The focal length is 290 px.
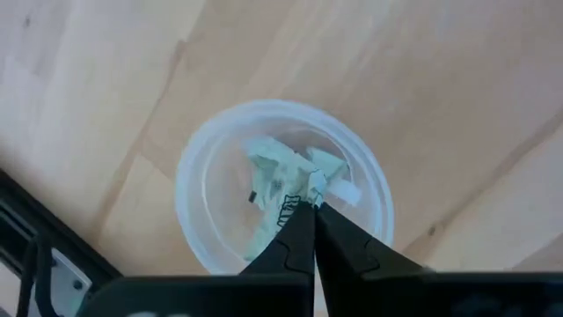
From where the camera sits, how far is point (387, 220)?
6.14 inches

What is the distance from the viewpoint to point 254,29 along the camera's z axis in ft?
0.535

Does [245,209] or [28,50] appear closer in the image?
[245,209]

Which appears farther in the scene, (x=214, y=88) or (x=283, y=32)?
(x=214, y=88)

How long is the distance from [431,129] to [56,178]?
0.979 feet

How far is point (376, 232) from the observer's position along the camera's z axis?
6.22 inches

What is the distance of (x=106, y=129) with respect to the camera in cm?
21.7

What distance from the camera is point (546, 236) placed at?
146 millimetres

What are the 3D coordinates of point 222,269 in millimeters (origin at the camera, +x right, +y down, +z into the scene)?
(-34, 60, 158)

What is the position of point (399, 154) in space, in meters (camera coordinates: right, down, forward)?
(0.064, -0.004, 0.158)

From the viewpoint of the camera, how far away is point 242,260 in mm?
164

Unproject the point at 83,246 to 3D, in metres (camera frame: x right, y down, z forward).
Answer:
(-0.182, 0.077, 0.255)

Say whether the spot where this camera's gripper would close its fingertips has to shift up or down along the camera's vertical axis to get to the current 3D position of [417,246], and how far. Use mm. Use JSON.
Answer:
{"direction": "down", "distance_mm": 32}

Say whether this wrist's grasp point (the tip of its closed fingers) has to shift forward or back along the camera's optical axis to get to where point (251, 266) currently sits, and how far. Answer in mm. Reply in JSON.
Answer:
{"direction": "back", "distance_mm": 48}

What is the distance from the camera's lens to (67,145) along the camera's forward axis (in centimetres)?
23.5

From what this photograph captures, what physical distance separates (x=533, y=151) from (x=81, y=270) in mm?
334

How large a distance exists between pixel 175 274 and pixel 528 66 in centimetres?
26.8

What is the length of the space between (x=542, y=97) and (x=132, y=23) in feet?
0.772

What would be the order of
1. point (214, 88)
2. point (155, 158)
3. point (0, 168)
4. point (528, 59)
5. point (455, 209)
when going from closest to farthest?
point (528, 59) → point (455, 209) → point (214, 88) → point (155, 158) → point (0, 168)

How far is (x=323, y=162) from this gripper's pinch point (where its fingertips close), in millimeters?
46

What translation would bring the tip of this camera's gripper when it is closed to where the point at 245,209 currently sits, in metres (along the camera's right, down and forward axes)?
(-0.033, 0.009, 0.061)

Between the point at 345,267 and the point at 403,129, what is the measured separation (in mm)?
108

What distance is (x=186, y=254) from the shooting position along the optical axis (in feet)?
0.742

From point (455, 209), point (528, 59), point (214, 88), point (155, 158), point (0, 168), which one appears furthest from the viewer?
point (0, 168)

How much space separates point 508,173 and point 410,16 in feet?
0.306

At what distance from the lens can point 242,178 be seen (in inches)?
6.59

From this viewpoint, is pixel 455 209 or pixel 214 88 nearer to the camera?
pixel 455 209
